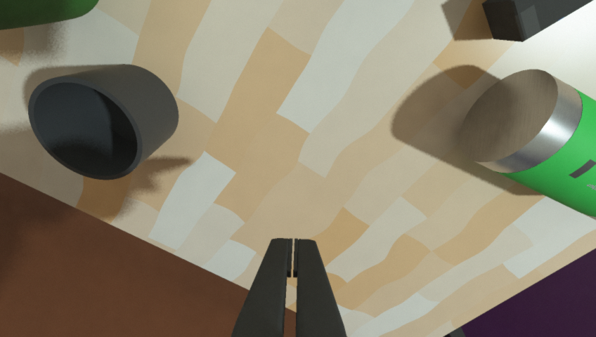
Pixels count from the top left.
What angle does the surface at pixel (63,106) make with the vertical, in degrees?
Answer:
Around 1 degree.
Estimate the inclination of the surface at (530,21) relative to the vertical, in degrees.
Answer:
Around 90 degrees.
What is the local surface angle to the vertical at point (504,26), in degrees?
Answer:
Around 0 degrees.
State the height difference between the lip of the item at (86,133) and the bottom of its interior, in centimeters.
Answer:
Around 4.4 centimeters.
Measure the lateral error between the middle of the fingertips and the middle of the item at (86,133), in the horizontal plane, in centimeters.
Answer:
Around 11.1 centimeters.
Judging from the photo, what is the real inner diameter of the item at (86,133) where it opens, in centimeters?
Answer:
Around 5.0 centimeters.
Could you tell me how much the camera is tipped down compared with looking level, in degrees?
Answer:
Around 62 degrees.
